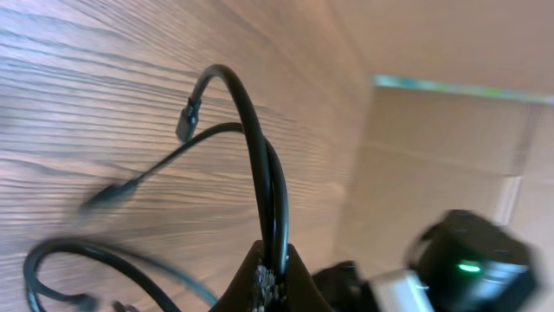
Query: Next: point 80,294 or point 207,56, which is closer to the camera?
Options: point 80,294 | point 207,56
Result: point 80,294
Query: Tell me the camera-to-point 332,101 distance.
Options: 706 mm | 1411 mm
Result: 706 mm
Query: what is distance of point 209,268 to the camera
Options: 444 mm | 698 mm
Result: 444 mm
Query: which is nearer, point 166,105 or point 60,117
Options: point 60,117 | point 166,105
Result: point 60,117
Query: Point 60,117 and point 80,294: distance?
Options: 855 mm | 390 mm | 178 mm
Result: 178 mm
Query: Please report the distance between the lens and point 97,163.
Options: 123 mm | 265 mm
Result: 265 mm
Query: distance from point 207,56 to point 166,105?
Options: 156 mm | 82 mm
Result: 82 mm
